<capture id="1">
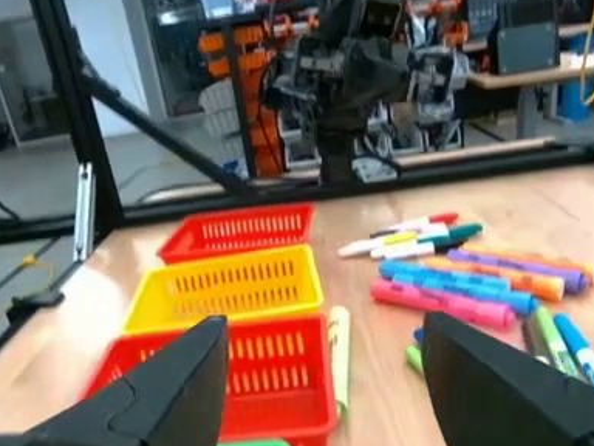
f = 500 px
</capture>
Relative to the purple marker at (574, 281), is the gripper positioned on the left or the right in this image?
Left
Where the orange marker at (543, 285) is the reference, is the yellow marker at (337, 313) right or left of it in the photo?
Left
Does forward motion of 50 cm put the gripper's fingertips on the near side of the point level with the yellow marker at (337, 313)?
No
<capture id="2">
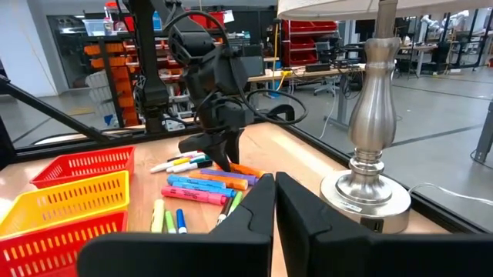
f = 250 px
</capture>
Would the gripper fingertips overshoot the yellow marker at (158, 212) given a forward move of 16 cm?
No
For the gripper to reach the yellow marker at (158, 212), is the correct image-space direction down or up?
Down
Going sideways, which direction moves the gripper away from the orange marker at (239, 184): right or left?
Right
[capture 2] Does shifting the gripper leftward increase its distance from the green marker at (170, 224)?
No
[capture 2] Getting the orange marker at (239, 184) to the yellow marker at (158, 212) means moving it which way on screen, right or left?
Left
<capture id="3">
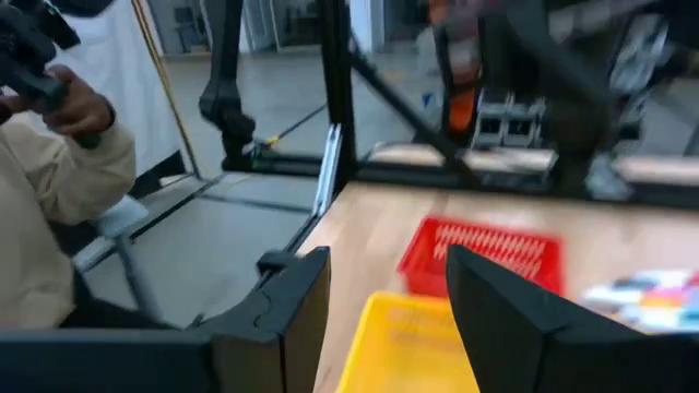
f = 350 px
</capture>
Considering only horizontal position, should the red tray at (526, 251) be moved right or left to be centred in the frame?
Left
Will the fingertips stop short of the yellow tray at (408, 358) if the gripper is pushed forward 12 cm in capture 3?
Yes
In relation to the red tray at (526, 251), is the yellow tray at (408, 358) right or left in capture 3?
Left
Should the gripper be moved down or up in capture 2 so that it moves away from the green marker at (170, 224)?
Up
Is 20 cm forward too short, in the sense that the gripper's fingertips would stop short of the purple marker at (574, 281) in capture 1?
Yes
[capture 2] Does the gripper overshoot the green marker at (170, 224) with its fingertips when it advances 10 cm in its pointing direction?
No
